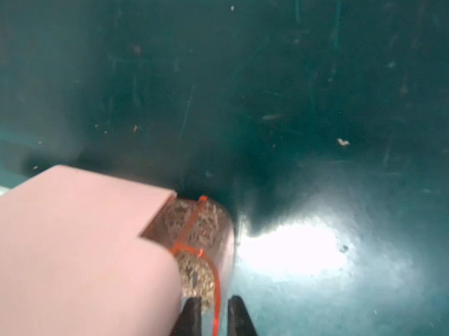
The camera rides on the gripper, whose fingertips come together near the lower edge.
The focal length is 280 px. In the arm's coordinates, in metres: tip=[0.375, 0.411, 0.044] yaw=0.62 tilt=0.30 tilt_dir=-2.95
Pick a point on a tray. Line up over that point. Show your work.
Tray: at (200, 239)
Going straight down, the gripper lands at: (216, 279)
Error right in the picture ≈ -0.004 m
Error up in the picture ≈ 0.022 m
Picture right, in the arm's axes = (cos(yaw), sin(yaw)) = (cos(0.62), sin(0.62)) = (0.814, 0.581)
Picture up, in the arm's axes = (-sin(yaw), cos(yaw)) = (-0.581, 0.814)
Move = error right × picture right + error up × picture up = -0.004 × (0.814, 0.581) + 0.022 × (-0.581, 0.814) = (-0.016, 0.016) m
Goal = tip + move = (0.375, 0.411) + (-0.016, 0.016) = (0.359, 0.427) m
Distance to move = √((-0.016)² + 0.016²) = 0.023 m
Lined up before moving (within 0.02 m)? 0.023 ≥ 0.02, so no
